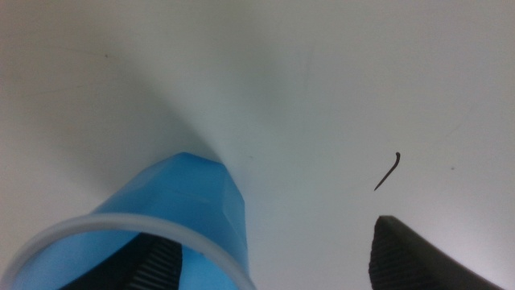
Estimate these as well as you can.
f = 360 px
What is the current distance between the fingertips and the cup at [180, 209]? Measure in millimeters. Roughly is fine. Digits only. 42
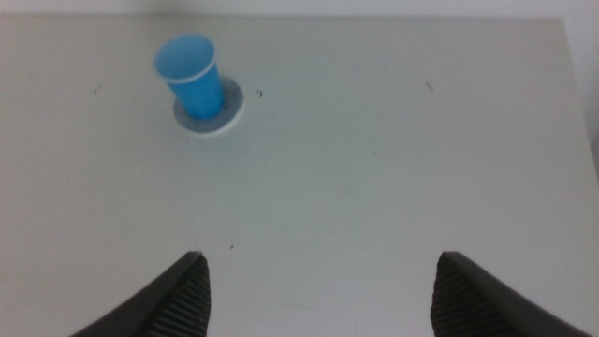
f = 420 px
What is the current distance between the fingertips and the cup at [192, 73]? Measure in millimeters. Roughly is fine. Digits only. 377
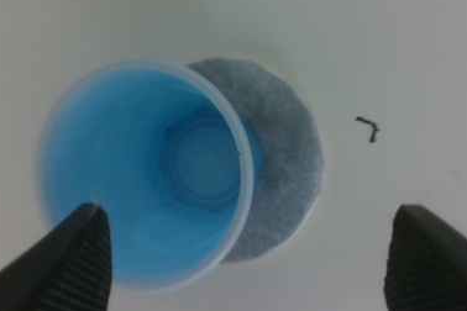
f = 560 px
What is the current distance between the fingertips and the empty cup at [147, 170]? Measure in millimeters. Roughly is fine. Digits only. 136
